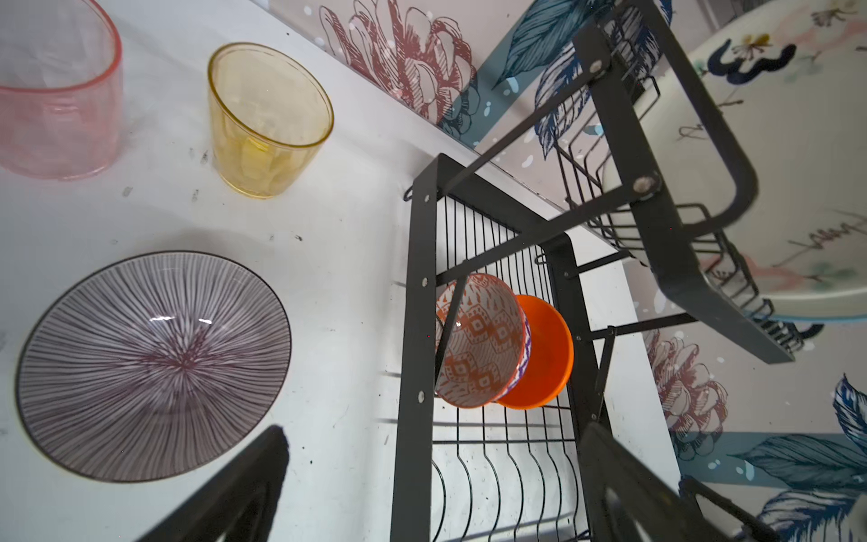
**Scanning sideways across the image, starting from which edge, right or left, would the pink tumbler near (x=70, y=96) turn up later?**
Right

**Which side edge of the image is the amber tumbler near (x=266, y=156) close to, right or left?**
Left

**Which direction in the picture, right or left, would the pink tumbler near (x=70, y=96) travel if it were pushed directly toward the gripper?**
Right

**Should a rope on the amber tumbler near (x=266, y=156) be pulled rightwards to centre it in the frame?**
Yes

